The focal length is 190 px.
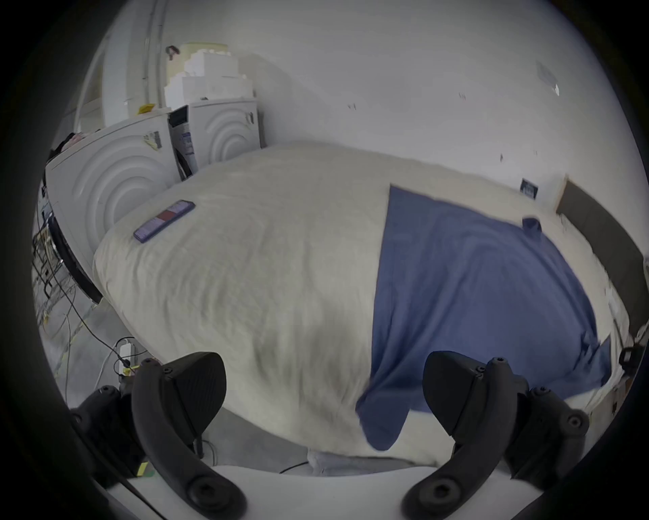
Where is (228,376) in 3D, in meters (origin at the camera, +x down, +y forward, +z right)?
(0.111, 0.148, -0.093)

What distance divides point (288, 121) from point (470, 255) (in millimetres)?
1318

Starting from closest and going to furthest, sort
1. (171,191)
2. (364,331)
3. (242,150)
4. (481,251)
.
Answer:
(364,331) < (481,251) < (171,191) < (242,150)

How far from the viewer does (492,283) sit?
0.225 metres

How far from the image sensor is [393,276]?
0.239m

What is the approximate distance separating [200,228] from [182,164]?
692mm

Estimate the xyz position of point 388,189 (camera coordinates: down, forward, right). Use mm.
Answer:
(-183, 457, 165)

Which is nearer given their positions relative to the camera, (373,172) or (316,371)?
(316,371)

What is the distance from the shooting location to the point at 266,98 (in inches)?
38.12

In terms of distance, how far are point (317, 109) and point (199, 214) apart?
1066 mm

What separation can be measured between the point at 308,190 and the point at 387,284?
30.0 cm

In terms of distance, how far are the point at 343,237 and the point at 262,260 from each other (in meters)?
0.130

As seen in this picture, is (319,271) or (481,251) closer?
(319,271)

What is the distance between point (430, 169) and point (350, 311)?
83.0 cm

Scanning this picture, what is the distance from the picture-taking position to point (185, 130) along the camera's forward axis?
575 mm

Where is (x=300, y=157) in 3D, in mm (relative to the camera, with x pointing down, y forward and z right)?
(-408, 684, -96)

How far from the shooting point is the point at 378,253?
0.274 metres

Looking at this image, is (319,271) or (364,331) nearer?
(364,331)

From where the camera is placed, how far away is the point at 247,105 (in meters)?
0.838

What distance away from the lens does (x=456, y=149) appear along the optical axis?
83.4 centimetres

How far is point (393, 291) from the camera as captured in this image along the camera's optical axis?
0.726ft

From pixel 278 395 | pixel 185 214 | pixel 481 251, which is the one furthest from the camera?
pixel 185 214

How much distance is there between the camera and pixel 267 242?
0.943 ft
